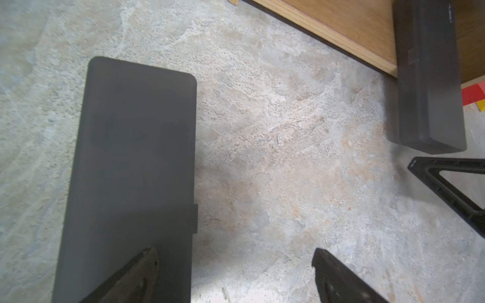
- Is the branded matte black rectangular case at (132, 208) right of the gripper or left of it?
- Confirmed: left.
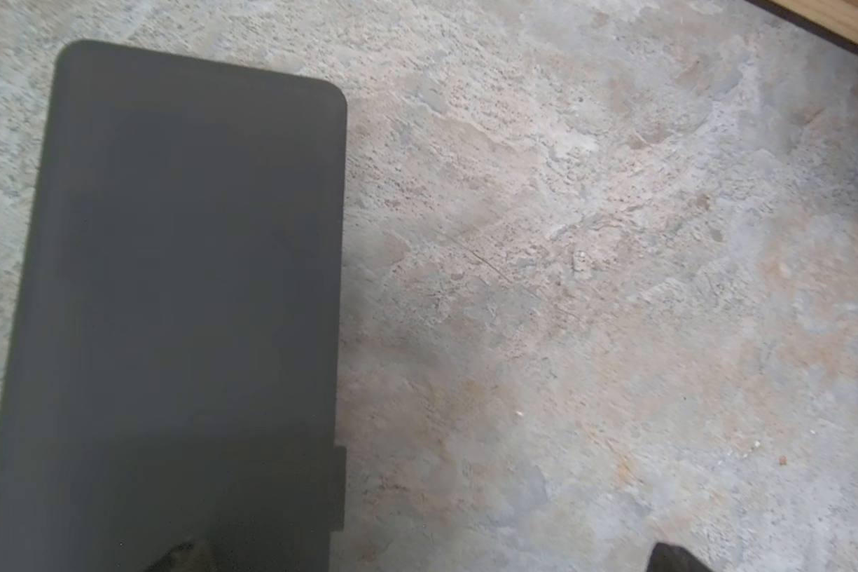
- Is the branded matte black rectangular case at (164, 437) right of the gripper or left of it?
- Confirmed: left.
